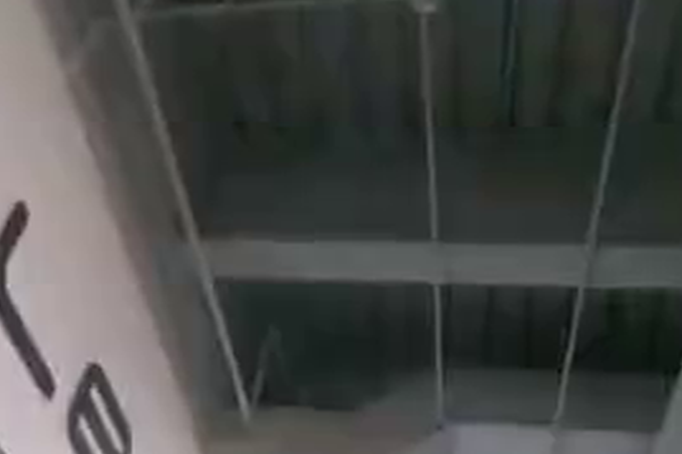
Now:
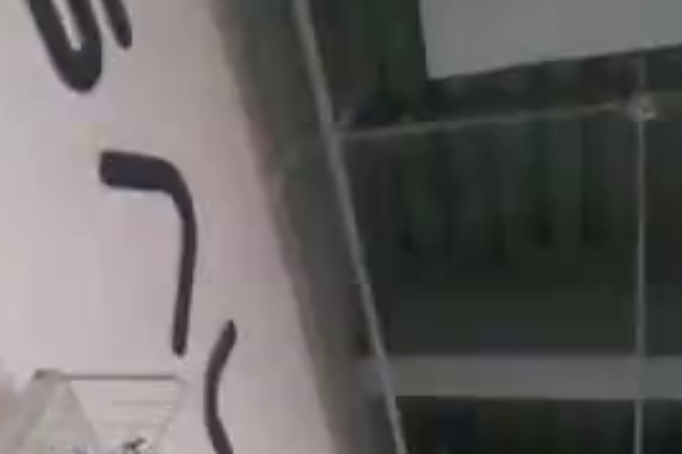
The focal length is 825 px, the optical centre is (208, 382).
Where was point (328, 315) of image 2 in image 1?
[143, 198]
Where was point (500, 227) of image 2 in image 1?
[325, 112]
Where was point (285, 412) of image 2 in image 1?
[91, 292]
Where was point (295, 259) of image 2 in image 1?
[101, 141]
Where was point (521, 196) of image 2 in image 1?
[343, 82]
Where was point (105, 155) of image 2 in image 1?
out of view
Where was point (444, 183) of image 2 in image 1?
[271, 67]
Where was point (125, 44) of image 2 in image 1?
out of view
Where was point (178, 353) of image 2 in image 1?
out of view
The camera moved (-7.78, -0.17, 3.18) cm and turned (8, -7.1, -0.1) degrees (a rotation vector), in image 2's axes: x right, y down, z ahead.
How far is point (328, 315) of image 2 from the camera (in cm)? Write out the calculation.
In image 1: (143, 198)
Lens distortion: small
Corrected for the turn = (143, 198) rotated by (-8, 7.1, 0.1) degrees = (246, 316)
Disparity in x = 246 − 328 = -82 px
Pixels from centre = 246 − 208 = 38 px
Depth = (focal length × move right − pixels from centre × move ahead) / disparity = (825 × (-7.78) − 38 × 3.18) / (-82) = (-6418.5 − 120.84) / (-82) = -6539.34 / (-82) = 79.7 cm
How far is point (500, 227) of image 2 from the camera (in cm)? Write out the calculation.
In image 1: (325, 112)
Lens distortion: small
Corrected for the turn = (325, 112) rotated by (-8, 7.1, 0.1) degrees = (426, 230)
Disparity in x = 426 − 500 = -74 px
Pixels from centre = 426 − 208 = 218 px
Depth = (focal length × move right − pixels from centre × move ahead) / disparity = (825 × (-7.78) − 218 × 3.18) / (-74) = (-6418.5 − 693.24) / (-74) = -7111.74 / (-74) = 96.1 cm
